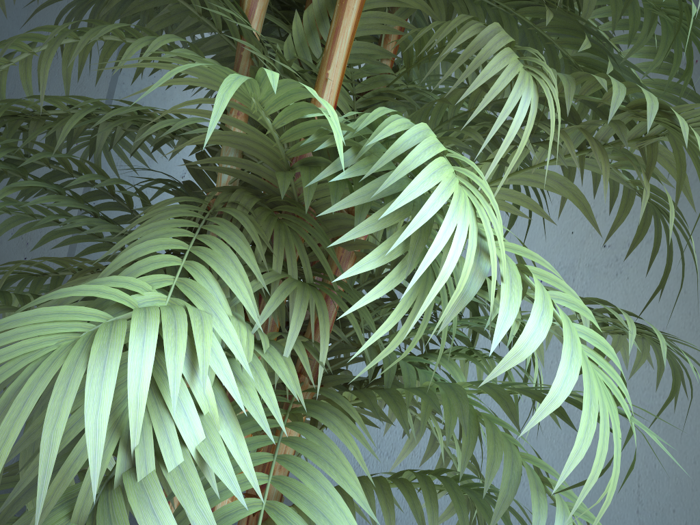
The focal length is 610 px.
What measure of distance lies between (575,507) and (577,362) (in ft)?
0.28

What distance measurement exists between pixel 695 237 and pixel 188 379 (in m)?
1.44

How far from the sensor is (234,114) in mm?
622

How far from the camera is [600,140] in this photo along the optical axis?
56 centimetres

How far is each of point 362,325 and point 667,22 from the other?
0.44 metres

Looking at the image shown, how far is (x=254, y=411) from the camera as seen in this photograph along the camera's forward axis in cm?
35

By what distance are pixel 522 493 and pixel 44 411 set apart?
1412 mm

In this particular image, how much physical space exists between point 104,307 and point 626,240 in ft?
4.62

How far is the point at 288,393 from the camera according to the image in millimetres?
540

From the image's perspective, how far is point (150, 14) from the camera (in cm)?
86

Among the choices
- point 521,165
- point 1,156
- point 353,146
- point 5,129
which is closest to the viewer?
point 353,146

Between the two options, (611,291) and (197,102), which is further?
(611,291)

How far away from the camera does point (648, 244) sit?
148cm

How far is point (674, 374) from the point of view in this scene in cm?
62

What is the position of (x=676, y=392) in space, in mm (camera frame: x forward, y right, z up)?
(615, 331, -131)

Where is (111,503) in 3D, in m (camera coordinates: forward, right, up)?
(0.29, -0.11, -0.12)

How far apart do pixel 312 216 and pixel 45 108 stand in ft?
1.08

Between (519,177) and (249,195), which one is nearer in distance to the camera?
(249,195)

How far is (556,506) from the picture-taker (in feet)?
1.47

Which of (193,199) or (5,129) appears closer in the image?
(193,199)

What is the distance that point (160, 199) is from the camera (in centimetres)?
209

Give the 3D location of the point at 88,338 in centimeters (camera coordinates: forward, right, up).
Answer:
(31, -13, -4)

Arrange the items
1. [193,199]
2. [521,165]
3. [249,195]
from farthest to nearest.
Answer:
[521,165] → [249,195] → [193,199]
